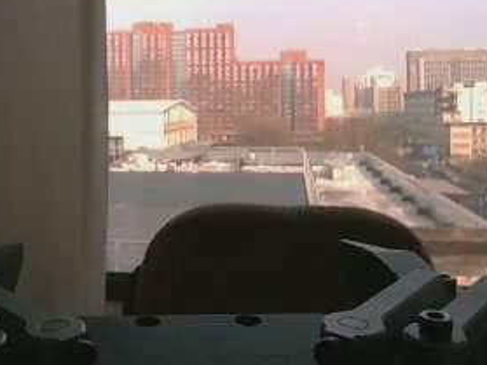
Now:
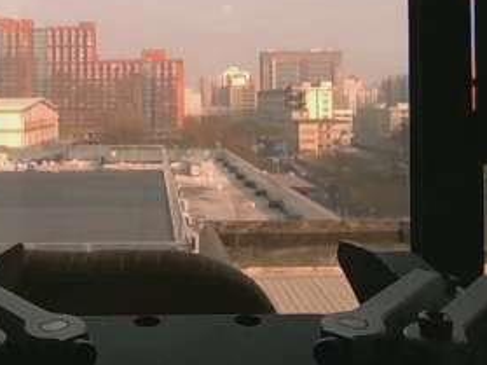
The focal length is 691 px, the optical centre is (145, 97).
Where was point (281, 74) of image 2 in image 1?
[431, 74]
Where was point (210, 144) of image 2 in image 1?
[352, 147]
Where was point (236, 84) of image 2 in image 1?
[381, 85]
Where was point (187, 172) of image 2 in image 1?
[329, 175]
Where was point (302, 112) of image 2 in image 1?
[454, 115]
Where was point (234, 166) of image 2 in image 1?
[379, 171]
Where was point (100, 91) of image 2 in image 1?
[239, 92]
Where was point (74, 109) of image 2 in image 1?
[212, 110]
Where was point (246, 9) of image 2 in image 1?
[388, 10]
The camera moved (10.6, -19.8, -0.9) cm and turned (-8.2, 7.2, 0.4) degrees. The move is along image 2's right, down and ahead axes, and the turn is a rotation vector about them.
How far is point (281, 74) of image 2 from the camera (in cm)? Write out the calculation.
Match in image 1: (431, 74)
Lens distortion: small
Without the rotation = (431, 74) rotated by (8.2, -7.2, -0.4) degrees = (337, -25)
Disparity in y = -25 - 74 = -99 px
Pixels from centre = -25 - 97 = -122 px
Depth = (focal length * move down - pixels from centre * move ahead) / disparity = (691 * (-19.8) - (-122) * (-0.9)) / (-99) = (-13681.8 - 109.8) / (-99) = -13791.6 / (-99) = 139.3 cm
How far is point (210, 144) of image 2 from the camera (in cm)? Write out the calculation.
Match in image 1: (352, 147)
Lens distortion: small
Without the rotation = (352, 147) rotated by (8.2, -7.2, -0.4) degrees = (260, 47)
Disparity in y = 47 - 144 = -97 px
Pixels from centre = 47 - 97 = -50 px
Depth = (focal length * move down - pixels from centre * move ahead) / disparity = (691 * (-19.8) - (-50) * (-0.9)) / (-97) = (-13681.8 - 45) / (-97) = -13726.8 / (-97) = 141.5 cm
